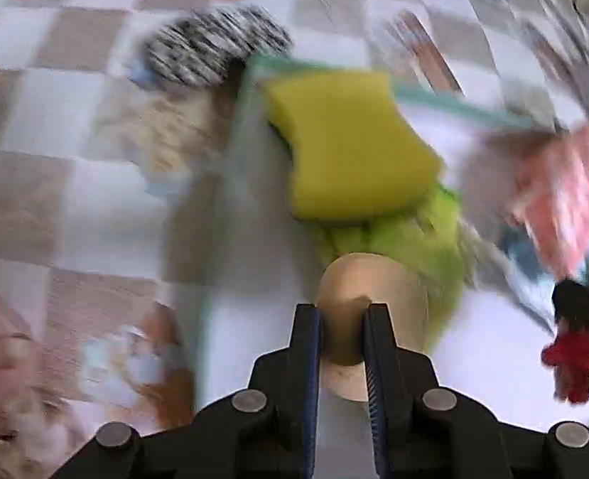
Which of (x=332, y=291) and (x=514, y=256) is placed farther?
(x=514, y=256)

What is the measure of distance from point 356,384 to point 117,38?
274 millimetres

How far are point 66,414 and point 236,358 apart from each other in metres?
0.09

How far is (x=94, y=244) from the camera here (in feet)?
0.71

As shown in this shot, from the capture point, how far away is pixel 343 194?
201 mm

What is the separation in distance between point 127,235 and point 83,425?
4.03 inches

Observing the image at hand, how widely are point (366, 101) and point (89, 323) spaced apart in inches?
7.46

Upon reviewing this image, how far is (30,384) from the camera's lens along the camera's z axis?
0.17 metres

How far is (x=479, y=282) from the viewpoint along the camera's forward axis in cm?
24.6

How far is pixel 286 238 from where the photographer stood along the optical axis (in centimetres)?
23.7

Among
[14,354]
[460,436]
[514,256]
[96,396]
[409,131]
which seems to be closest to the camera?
[460,436]

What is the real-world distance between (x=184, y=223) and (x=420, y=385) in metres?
0.17

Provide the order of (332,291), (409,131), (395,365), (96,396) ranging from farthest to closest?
(409,131)
(96,396)
(332,291)
(395,365)

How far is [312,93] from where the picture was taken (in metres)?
0.23

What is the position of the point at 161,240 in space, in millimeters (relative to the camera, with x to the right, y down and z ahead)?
(-71, 1, 226)

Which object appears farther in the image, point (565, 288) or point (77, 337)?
point (77, 337)

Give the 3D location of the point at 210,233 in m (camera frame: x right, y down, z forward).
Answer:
(-0.045, -0.003, 0.233)

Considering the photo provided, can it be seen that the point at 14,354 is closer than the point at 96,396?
Yes

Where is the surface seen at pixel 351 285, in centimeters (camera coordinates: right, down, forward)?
(1.7, 1.4, 13.0)

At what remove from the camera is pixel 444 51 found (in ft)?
1.07

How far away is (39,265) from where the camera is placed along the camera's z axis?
205 millimetres

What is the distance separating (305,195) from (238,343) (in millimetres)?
80

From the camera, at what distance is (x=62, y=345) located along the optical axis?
0.19 metres
